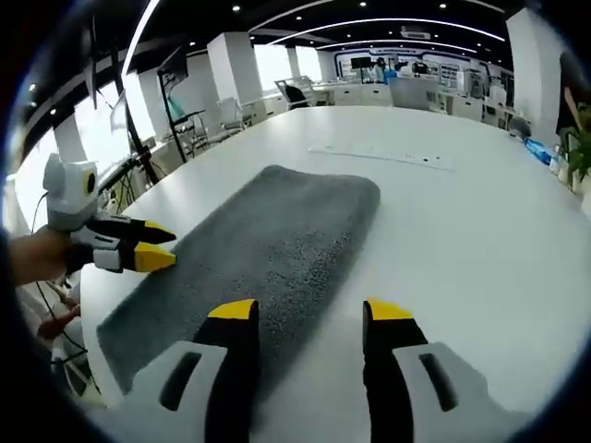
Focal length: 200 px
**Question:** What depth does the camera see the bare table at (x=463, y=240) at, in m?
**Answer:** The depth is 0.154 meters.

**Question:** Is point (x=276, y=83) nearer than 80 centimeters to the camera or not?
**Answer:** No.

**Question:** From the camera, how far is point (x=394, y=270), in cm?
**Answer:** 15.2 centimeters, roughly.

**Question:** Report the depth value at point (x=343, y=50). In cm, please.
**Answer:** Roughly 478.8 centimeters from the viewpoint.

